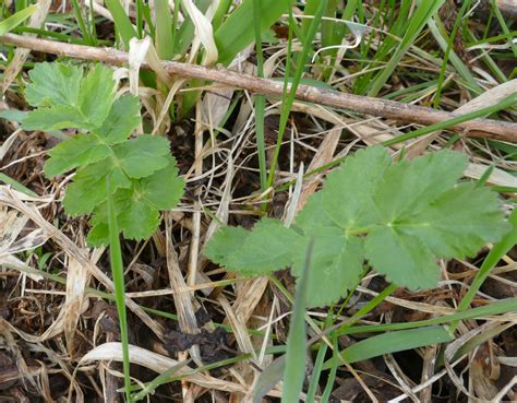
how wide the thin grass leaf located at (297, 339) is, in cm? Return JSON.
Answer:
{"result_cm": 0.5}
Please work out how wide the brown dry leaf located at (158, 366) is. Use cm. Return JSON.
Answer:
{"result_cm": 0.6}
Find which of the brown dry leaf located at (158, 366) and the thin grass leaf located at (297, 339) lies farther from the camera. Return JSON.
Answer:
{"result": "brown dry leaf"}
